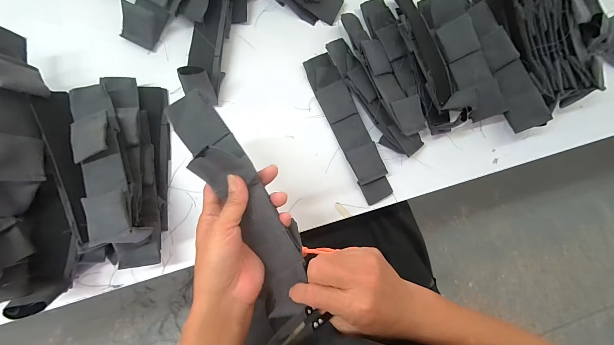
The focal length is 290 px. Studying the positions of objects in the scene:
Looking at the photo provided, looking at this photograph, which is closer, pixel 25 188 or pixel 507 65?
pixel 25 188

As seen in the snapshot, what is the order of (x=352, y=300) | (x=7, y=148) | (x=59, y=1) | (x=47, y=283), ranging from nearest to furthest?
(x=352, y=300) → (x=7, y=148) → (x=47, y=283) → (x=59, y=1)

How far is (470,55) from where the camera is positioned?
42.5 centimetres

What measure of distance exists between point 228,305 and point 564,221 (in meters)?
1.53

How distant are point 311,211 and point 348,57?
0.23 m

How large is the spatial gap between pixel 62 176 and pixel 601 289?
72.77 inches

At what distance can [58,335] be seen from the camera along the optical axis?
44.68 inches

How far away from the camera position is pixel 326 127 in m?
0.42

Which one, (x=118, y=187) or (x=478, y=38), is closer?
(x=118, y=187)

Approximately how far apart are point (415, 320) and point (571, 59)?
43.4 cm

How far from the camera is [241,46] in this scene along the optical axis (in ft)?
1.40

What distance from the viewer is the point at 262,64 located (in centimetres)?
43.2

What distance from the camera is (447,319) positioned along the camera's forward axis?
25.6cm

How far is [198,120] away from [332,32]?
0.28 meters

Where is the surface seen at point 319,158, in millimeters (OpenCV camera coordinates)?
(18, -21, 417)

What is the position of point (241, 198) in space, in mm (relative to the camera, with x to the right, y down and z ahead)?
(-60, 24, 261)

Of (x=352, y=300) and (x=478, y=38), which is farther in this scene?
(x=478, y=38)

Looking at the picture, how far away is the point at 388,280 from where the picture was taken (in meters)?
0.24

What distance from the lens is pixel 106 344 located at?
110.8cm

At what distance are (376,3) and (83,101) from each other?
424 mm

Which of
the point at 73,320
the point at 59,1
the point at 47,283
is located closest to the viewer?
the point at 47,283

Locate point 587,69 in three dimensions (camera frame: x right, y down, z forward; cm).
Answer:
(39.4, -14.4, 40.2)

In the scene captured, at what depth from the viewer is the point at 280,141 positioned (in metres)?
0.42
